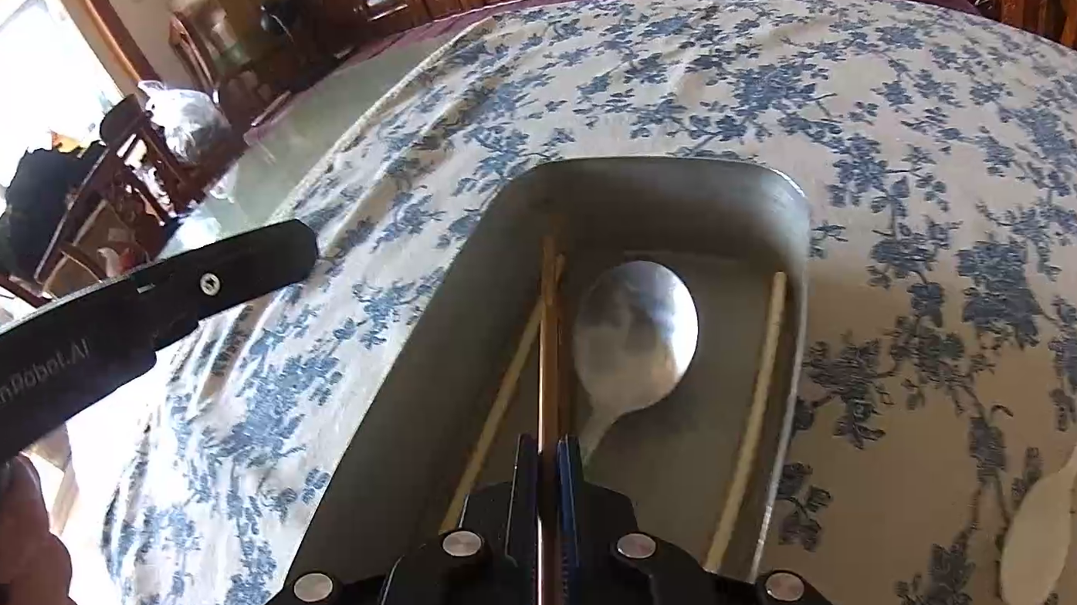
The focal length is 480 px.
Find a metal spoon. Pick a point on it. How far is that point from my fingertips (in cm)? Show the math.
Where the fingertips would meet: pixel (551, 466), depth ~ 12.9 cm
Metal spoon: pixel (631, 339), depth ~ 15.8 cm
Ahead = object depth - fingertip depth = 15.8 - 12.9 = 2.9 cm
Right of the fingertips ~ 2.7 cm
Down from the fingertips ~ -3.5 cm
Total distance = sqrt(ahead**2 + right**2 + down**2) = sqrt(2.9**2 + 2.7**2 + (-3.5)**2) = 5.3 cm
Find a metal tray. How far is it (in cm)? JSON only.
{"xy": [735, 184], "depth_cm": 16.1}
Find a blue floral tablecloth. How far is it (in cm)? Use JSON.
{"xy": [704, 69], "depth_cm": 30.9}
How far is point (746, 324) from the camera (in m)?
0.176
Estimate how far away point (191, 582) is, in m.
0.188
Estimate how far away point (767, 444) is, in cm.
14.5
